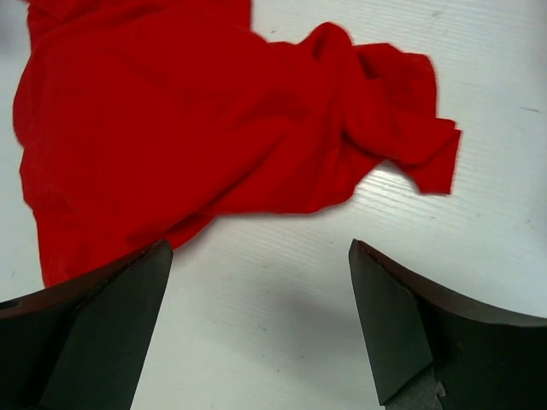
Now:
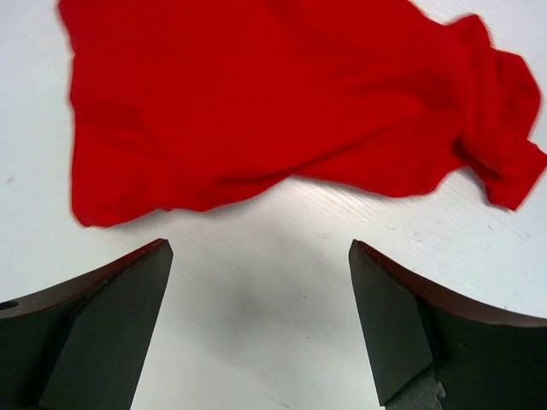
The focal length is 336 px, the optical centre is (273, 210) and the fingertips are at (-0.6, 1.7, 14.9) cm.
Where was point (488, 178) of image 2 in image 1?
[407, 168]
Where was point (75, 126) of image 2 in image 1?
[36, 220]
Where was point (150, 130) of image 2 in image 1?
[80, 208]
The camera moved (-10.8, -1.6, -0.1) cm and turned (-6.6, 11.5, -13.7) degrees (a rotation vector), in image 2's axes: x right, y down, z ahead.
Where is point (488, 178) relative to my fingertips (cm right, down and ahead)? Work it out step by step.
In image 1: (407, 168)
Lens distortion: small
Without the rotation = (407, 168) rotated by (6.6, -11.5, 13.7) degrees = (346, 156)
Disparity in x = 346 − 488 = -142 px
Pixels from centre = 346 − 273 = 73 px
Depth = (focal length × move right − pixels from centre × move ahead) ÷ disparity = (336 × (-10.8) − 73 × (-0.1)) ÷ (-142) = (-3628.8 − (-7.3)) ÷ (-142) = -3621.5 ÷ (-142) = 25.5 cm
Right of the camera ≈ 16.5 cm
Down from the camera ≈ -2.4 cm
Offset = (right, down, depth) − fingertips = (16.5, -2.4, 25.5) − (-0.6, 1.7, 14.9) = (17.1, -4.1, 10.6) cm
Between the fingers? no
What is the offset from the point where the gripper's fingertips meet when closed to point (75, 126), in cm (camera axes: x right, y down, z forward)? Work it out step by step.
In image 1: (36, 220)
Lens distortion: small
Without the rotation = (36, 220) rotated by (6.6, -11.5, 13.7) degrees = (-77, 102)
Disparity in x = -77 − 75 = -152 px
Pixels from centre = -77 − 273 = -350 px
Depth = (focal length × move right − pixels from centre × move ahead) ÷ disparity = (336 × (-10.8) − (-350) × (-0.1)) ÷ (-152) = (-3628.8 − 35) ÷ (-152) = -3663.8 ÷ (-152) = 24.1 cm
Right of the camera ≈ -14.4 cm
Down from the camera ≈ -6.1 cm
Offset = (right, down, depth) − fingertips = (-14.4, -6.1, 24.1) − (-0.6, 1.7, 14.9) = (-13.8, -7.8, 9.2) cm
Between the fingers? no
